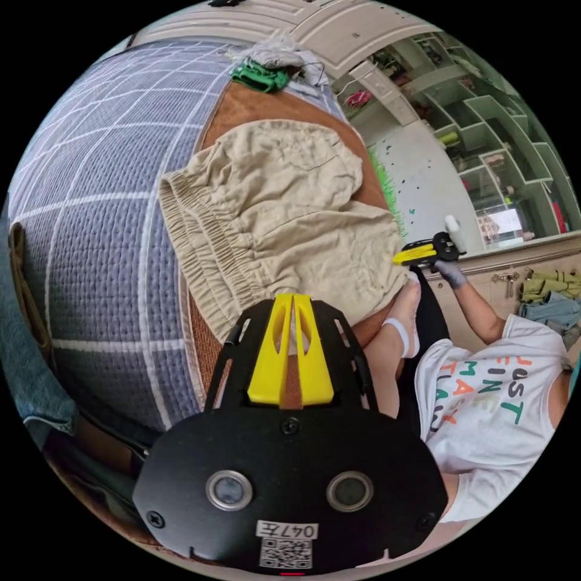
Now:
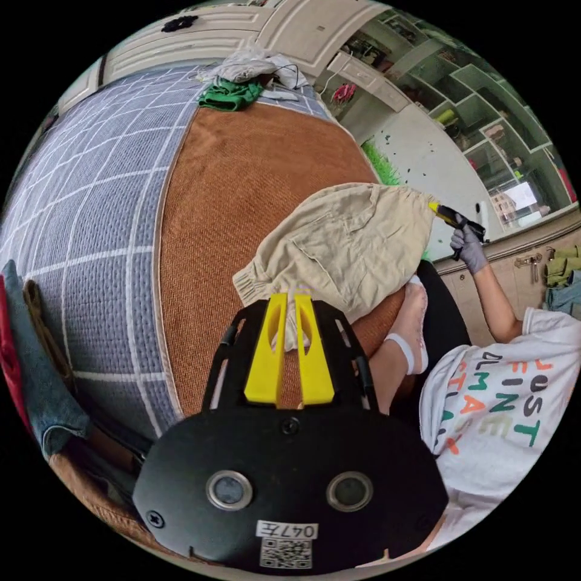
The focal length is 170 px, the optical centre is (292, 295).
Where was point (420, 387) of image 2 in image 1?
[414, 368]
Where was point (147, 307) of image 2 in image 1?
[168, 259]
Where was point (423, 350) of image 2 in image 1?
[415, 336]
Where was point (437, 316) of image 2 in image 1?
[424, 310]
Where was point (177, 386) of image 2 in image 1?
[198, 356]
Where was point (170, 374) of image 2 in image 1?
[191, 341]
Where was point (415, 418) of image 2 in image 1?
[411, 395]
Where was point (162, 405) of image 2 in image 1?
[175, 381]
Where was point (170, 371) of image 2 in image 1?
[191, 337]
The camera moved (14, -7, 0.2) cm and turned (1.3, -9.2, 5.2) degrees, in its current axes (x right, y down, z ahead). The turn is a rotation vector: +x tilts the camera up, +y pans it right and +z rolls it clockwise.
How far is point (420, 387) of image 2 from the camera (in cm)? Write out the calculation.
Same point in image 1: (414, 368)
Lens distortion: too large to triangulate
Estimated depth ≈ 49.7 cm
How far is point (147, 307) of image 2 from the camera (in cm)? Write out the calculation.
Same point in image 1: (168, 259)
Lens distortion: too large to triangulate
Estimated depth ≈ 31.2 cm
